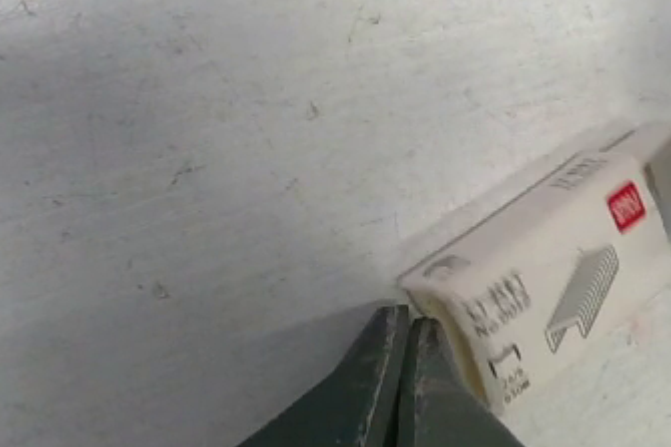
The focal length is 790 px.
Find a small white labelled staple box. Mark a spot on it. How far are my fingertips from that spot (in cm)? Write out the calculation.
Where the fingertips would meet: at (408, 334), depth ≈ 14.9 cm
Small white labelled staple box: at (573, 255), depth ≈ 15.2 cm
Ahead = object depth − fingertip depth = 15.2 − 14.9 = 0.3 cm
Right of the fingertips ≈ 3.2 cm
Down from the fingertips ≈ -1.5 cm
Distance = √(ahead² + right² + down²) = √(0.3² + 3.2² + (-1.5)²) = 3.5 cm
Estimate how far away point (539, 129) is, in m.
0.164
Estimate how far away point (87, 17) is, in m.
0.116
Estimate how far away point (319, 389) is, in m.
0.102
